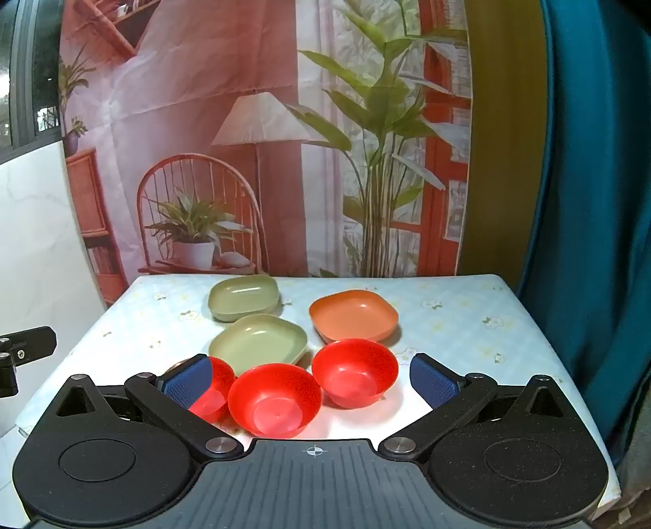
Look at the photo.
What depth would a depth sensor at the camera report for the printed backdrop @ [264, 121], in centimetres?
62.2 centimeters

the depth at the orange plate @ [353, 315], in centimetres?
56.9 centimeters

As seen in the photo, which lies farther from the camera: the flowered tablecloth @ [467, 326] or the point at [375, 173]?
The point at [375, 173]

